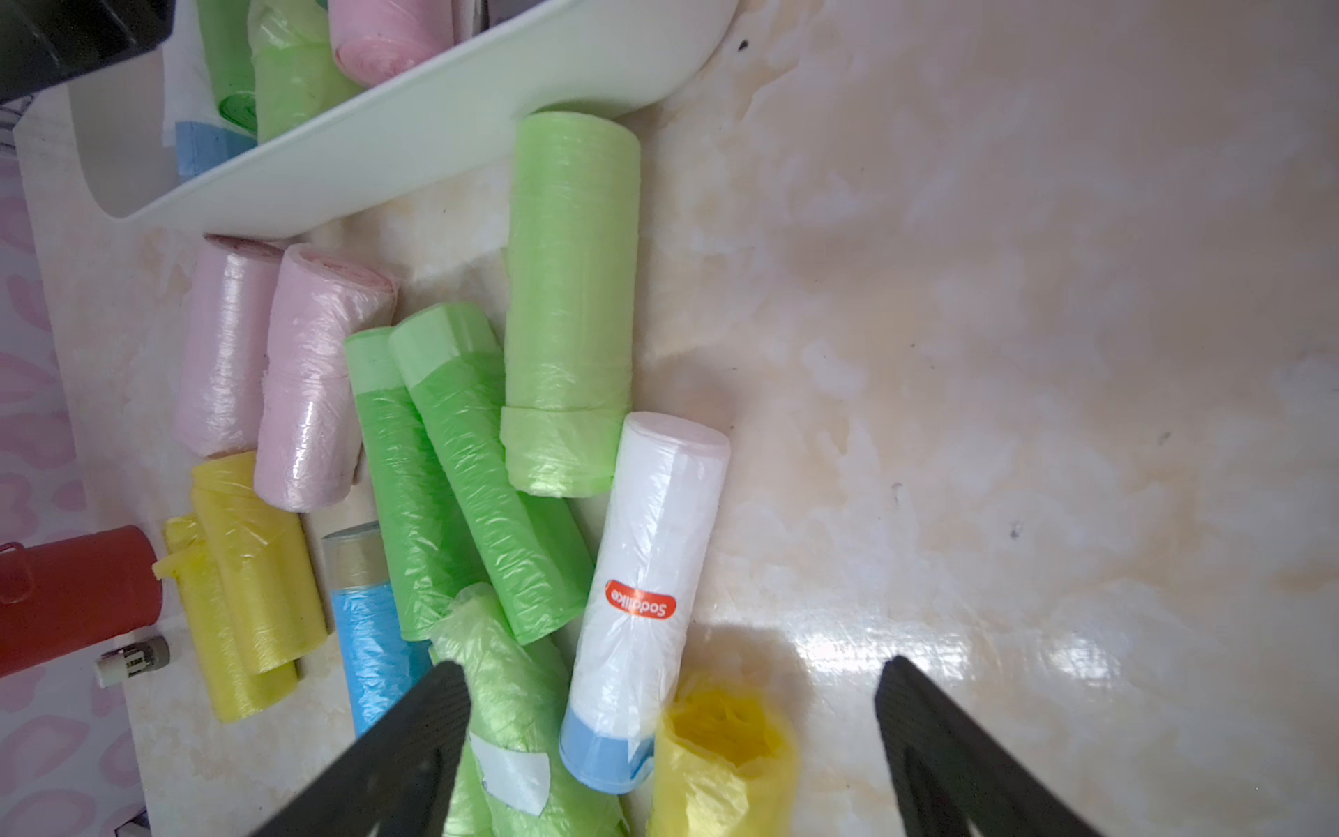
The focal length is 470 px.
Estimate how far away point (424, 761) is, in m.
0.081
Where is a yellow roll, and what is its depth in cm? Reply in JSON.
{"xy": [244, 692], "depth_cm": 31.4}
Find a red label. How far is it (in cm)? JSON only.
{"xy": [653, 605], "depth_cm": 18.1}
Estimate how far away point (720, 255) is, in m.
0.197
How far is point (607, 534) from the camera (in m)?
0.188
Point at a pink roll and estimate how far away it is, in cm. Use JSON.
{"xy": [332, 298], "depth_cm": 23.8}
